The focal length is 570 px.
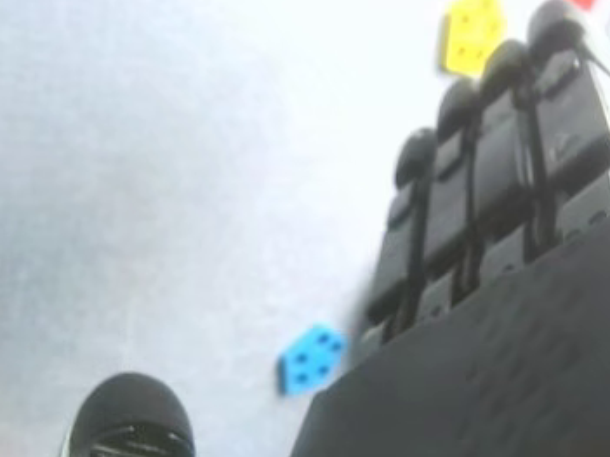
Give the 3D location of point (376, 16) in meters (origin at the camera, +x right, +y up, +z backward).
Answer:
(0.036, 0.110, -0.292)

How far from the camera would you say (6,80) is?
0.21 metres

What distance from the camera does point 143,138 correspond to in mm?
252

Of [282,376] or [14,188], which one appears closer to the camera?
[14,188]

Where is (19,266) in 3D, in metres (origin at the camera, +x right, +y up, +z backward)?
(-0.110, -0.015, -0.247)

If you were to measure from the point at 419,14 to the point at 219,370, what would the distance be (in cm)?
22.8

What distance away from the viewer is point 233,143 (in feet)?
0.91

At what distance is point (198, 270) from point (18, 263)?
0.08 metres

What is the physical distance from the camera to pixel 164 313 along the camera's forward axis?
29.7 centimetres

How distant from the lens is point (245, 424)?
0.37 meters

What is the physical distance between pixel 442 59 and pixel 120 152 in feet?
0.62

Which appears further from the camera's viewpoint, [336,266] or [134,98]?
[336,266]

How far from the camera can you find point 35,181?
0.24 m

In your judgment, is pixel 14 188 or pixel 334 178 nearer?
pixel 14 188

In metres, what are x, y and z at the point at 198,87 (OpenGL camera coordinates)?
(-0.044, 0.060, -0.255)

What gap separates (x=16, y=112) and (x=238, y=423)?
0.23 metres

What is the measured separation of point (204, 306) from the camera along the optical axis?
0.31 metres

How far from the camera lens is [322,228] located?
1.101 ft

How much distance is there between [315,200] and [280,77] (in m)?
0.07

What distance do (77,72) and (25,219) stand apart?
0.06m

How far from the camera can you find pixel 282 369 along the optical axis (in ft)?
1.20
